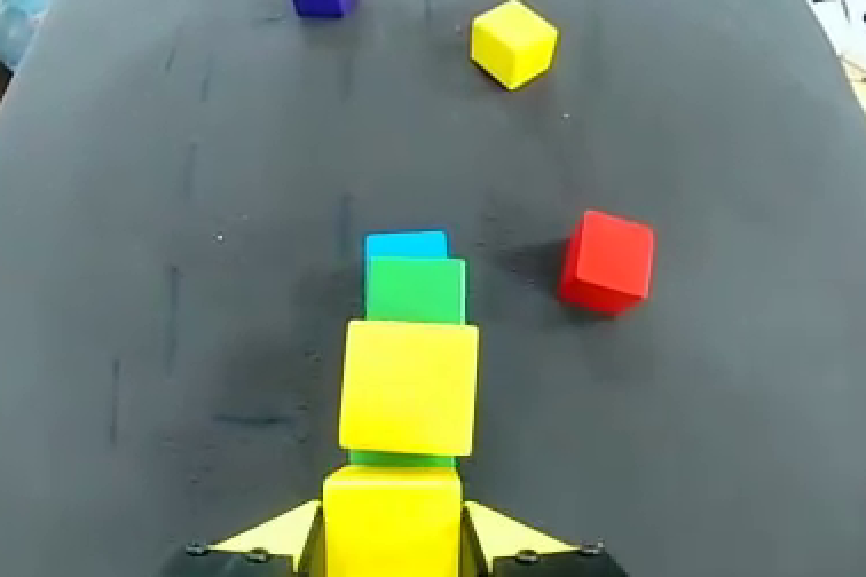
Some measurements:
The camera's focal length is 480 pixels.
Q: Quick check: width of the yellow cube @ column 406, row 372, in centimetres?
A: roughly 3.0 cm
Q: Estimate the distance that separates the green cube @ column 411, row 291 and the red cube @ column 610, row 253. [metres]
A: roughly 0.085 m
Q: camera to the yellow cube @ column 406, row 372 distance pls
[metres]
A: roughly 0.114 m
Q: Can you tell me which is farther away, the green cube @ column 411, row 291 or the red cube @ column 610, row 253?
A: the red cube
